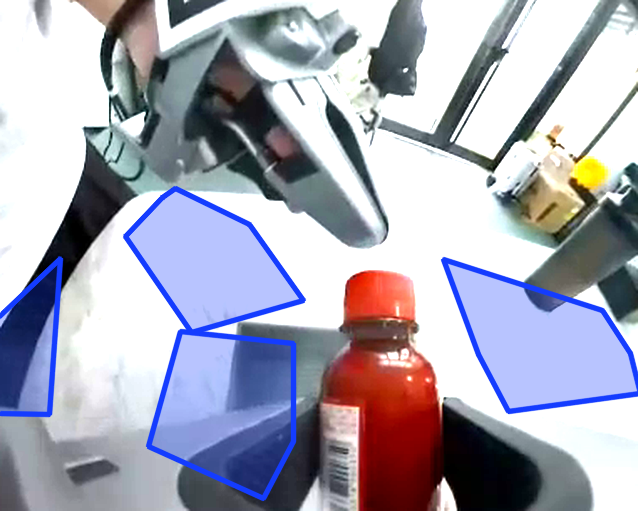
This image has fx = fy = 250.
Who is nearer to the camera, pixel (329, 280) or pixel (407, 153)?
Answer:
pixel (329, 280)
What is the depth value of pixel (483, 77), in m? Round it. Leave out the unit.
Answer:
1.8
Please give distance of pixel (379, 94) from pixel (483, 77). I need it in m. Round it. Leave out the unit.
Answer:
1.1
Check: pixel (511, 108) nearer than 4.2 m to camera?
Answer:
yes
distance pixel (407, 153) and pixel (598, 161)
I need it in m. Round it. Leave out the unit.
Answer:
2.2
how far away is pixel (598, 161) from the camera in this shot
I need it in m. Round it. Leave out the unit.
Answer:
1.6
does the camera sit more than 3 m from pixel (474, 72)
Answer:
no
